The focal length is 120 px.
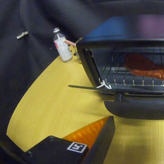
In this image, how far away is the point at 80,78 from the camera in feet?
1.41

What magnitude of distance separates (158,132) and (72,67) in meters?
0.42

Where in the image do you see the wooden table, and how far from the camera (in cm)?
(50, 108), 37.2 cm

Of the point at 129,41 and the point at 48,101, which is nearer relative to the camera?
the point at 129,41

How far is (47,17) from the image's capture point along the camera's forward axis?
76.5 cm

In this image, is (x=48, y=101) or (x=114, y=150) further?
(x=48, y=101)

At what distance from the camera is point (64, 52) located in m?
0.56

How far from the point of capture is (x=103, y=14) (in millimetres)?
635

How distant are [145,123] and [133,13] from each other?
680 mm

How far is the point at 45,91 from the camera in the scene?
459 mm

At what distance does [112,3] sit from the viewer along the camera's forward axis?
56.7cm

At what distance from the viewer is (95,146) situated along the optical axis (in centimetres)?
9.2

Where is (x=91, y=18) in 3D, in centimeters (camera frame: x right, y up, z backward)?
(1.5, 45.8, -68.5)

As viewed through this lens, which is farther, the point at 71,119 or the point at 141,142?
the point at 71,119

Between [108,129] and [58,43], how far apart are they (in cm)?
51.1

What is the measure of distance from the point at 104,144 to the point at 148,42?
165mm

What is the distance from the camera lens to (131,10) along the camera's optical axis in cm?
54.6

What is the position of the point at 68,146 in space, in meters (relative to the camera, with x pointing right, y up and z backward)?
(-0.019, -0.060, -0.087)

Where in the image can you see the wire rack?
[153,79]
